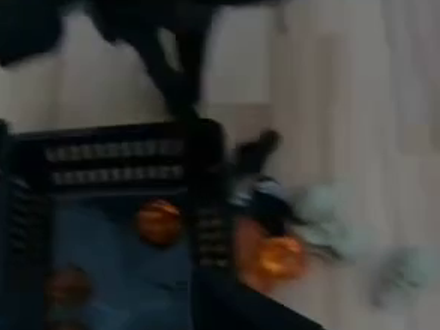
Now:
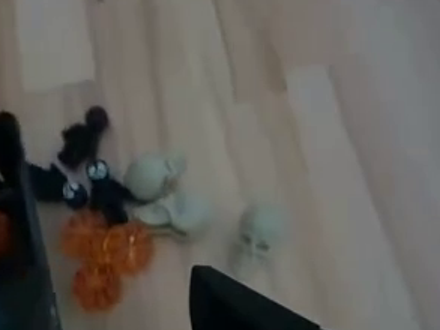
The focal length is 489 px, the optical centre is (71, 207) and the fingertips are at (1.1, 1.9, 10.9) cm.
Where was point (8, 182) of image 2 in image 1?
[185, 180]
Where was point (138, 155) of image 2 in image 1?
[301, 180]
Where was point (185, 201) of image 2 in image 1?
[346, 230]
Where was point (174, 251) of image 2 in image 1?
[322, 270]
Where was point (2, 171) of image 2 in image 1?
[184, 169]
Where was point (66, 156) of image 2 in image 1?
[238, 168]
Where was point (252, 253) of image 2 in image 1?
[401, 288]
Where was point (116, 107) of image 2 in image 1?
[286, 134]
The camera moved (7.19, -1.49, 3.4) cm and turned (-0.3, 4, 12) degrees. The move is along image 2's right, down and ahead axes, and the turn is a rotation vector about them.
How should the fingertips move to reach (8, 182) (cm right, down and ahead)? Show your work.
Same point in image 1: (185, 180)
Lens distortion: small
Without the rotation = (185, 180) rotated by (0.3, -4, -12) degrees = (142, 159)
Parallax in x = 142 − 8 = 134 px
Pixels from centre = 142 − 71 = 71 px
Depth = (focal length × move right − pixels from centre × move ahead) ÷ parallax = (489 × 7.19 − 71 × 3.4) ÷ 134 = (3515.91 − 241.4) ÷ 134 = 3274.51 ÷ 134 = 24.4 cm
Right of the camera = (x − centre x) × depth ÷ focal length = (8 − 71) × 24.4 ÷ 489 = -3.1 cm
Down from the camera = (y − centre y) × depth ÷ focal length = (182 − 207) × 24.4 ÷ 489 = -1.2 cm
Offset = (right, down, depth) − fingertips = (-3.1, -1.2, 24.4) − (1.1, 1.9, 10.9) = (-4.2, -3.1, 13.5) cm
Would closing now pinch that exact spot? no
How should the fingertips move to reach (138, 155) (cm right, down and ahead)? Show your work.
Same point in image 1: (301, 180)
Lens distortion: small
Without the rotation = (301, 180) rotated by (0.3, -4, -12) degrees = (250, 136)
Parallax in x = 250 − 138 = 112 px
Pixels from centre = 250 − 71 = 179 px
Depth = (focal length × move right − pixels from centre × move ahead) ÷ parallax = (489 × 7.19 − 179 × 3.4) ÷ 112 = (3515.91 − 608.6) ÷ 112 = 2907.31 ÷ 112 = 26.0 cm
Right of the camera = (x − centre x) × depth ÷ focal length = (138 − 71) × 26.0 ÷ 489 = 3.6 cm
Down from the camera = (y − centre y) × depth ÷ focal length = (155 − 207) × 26.0 ÷ 489 = -2.8 cm
Offset = (right, down, depth) − fingertips = (3.6, -2.8, 26.0) − (1.1, 1.9, 10.9) = (2.5, -4.7, 15.1) cm
Would closing now pinch that exact spot? no
